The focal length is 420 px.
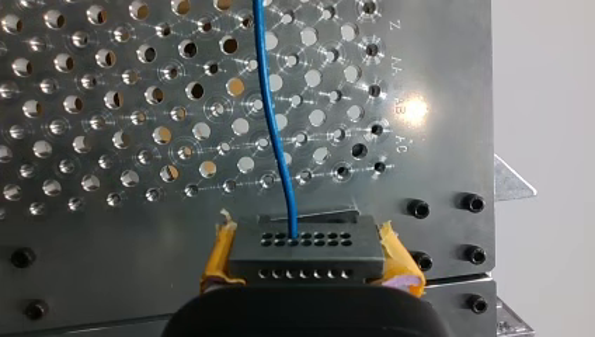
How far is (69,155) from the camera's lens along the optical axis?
215mm

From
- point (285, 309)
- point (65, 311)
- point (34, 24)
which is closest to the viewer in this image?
point (285, 309)

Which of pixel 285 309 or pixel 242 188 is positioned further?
pixel 242 188

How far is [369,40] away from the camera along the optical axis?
0.212 metres

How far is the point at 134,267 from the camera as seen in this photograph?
22.9 cm

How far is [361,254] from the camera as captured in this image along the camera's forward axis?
0.109 meters

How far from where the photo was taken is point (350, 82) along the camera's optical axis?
0.706ft

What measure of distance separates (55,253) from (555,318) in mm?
322

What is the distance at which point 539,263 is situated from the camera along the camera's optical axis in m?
0.284

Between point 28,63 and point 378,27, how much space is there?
172 mm

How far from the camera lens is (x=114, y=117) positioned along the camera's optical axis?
0.696 ft

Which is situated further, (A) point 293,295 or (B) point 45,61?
(B) point 45,61

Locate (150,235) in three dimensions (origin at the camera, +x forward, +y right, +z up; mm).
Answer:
(226, -79, -29)

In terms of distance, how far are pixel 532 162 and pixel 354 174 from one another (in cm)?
12.3

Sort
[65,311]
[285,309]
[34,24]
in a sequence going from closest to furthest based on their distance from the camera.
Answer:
[285,309], [34,24], [65,311]

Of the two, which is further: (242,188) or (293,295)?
(242,188)

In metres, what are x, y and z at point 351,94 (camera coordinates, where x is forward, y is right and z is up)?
(0.217, 0.027, 0.044)

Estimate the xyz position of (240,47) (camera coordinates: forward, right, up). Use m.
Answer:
(0.209, -0.029, 0.066)

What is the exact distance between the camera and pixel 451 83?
0.219 metres

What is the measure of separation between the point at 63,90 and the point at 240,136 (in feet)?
0.291

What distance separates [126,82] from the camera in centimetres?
20.9

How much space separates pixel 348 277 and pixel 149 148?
5.72 inches

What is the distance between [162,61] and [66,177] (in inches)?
3.05
